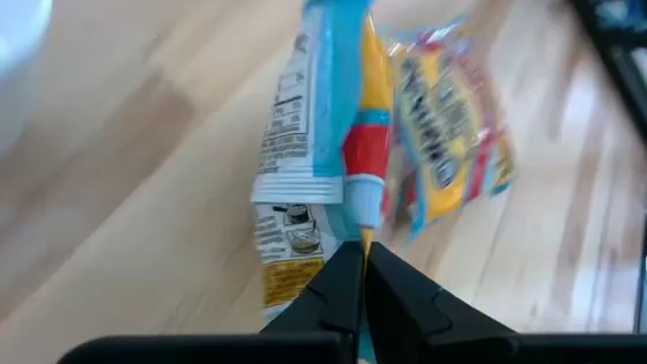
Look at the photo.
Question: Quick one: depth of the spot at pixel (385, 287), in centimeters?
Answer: About 7.8 centimeters

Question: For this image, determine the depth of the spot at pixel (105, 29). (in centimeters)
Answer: About 16.3 centimeters

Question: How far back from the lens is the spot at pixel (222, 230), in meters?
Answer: About 0.175 meters

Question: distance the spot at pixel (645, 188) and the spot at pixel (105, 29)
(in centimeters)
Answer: About 67.3 centimeters

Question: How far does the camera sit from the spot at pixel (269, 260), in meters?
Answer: About 0.112 meters

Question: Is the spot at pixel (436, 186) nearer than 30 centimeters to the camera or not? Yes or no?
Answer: Yes

